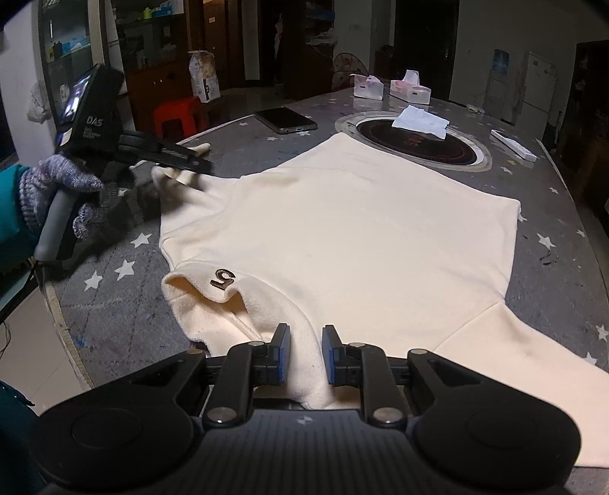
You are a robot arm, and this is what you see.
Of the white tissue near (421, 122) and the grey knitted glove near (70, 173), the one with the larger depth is the white tissue.
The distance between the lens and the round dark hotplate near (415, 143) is 0.448m.
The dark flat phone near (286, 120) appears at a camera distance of 0.480m.
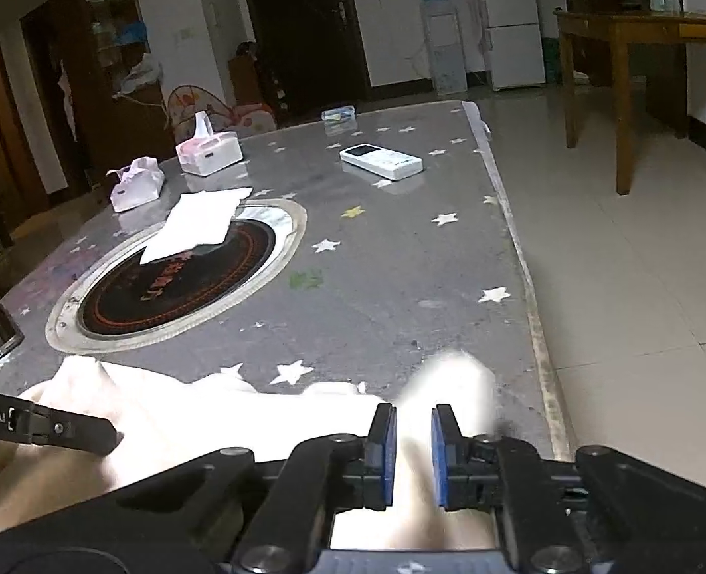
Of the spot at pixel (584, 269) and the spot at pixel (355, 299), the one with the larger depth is the spot at pixel (584, 269).
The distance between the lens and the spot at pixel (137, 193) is 0.766m.
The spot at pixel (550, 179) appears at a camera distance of 2.146m.
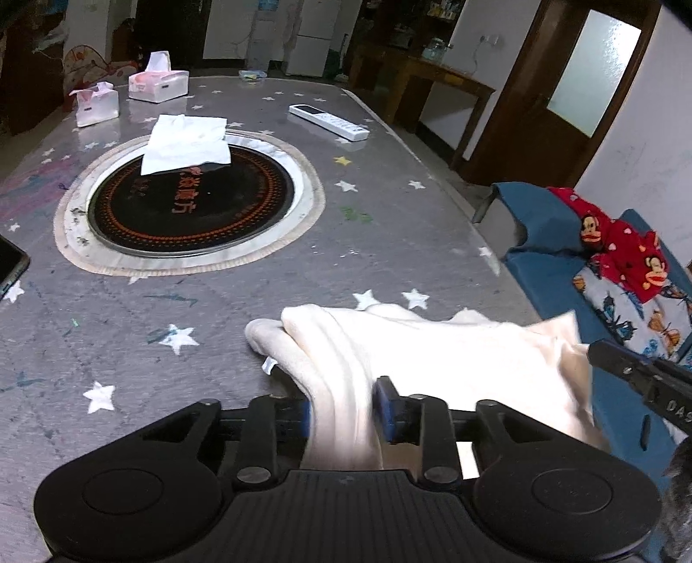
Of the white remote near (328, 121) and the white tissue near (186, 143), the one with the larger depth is the white remote.
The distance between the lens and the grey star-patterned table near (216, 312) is 0.211m.
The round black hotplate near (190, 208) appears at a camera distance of 0.280m.
